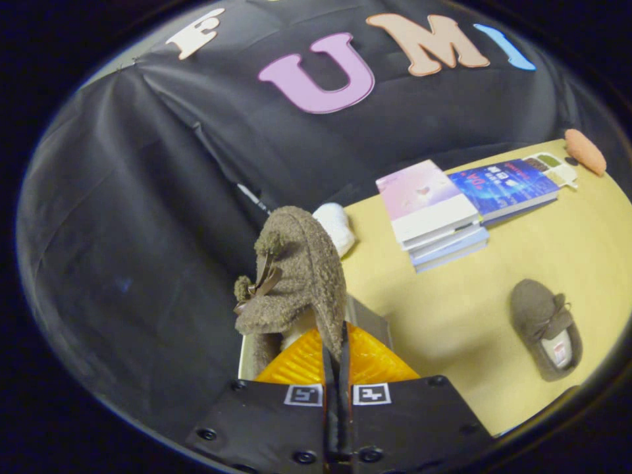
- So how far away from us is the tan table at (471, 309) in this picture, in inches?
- 11 inches
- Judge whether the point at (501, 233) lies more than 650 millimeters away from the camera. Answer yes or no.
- no
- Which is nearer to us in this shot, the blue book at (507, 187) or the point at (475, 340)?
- the point at (475, 340)
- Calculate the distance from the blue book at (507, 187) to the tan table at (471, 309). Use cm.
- 32 centimeters
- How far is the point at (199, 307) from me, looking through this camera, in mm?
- 500 millimeters
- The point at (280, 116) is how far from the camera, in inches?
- 24 inches
